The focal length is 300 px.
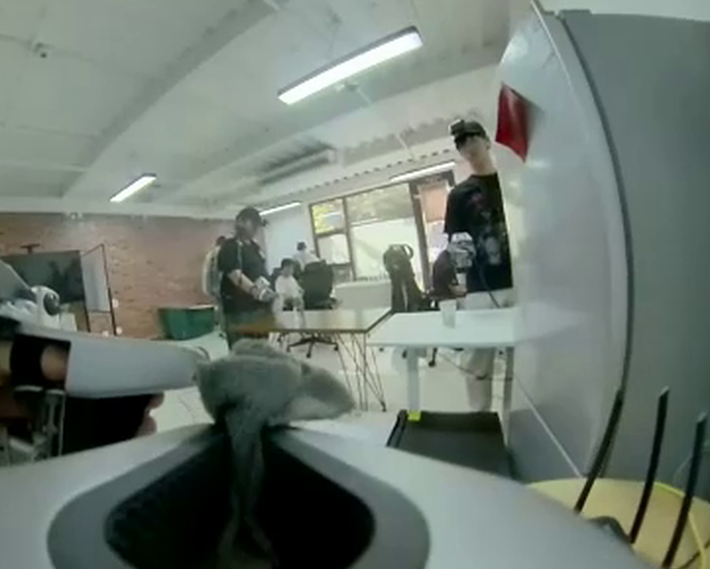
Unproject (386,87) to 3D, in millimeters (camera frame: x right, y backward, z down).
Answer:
(443, -2863, -2031)

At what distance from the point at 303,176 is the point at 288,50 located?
2290mm

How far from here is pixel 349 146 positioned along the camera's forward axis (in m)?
4.351

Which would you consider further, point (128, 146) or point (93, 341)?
point (128, 146)

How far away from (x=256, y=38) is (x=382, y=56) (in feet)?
3.205

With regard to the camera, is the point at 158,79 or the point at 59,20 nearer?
the point at 59,20

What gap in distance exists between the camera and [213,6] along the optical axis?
138.8 cm

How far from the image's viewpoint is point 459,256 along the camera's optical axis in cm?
165.9

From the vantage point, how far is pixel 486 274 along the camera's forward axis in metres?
1.661

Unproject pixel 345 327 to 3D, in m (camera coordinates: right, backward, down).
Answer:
(-0.049, -1.660, 0.239)

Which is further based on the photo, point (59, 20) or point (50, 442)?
point (59, 20)

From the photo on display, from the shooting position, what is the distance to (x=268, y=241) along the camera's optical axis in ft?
14.594

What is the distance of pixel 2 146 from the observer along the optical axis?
1.449 metres

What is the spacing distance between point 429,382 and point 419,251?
2708 millimetres

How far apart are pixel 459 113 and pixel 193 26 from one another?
3636 mm

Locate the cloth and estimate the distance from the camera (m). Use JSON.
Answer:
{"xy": [248, 400], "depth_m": 0.093}

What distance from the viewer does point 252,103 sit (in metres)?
2.650

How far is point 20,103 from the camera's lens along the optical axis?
3.881 ft
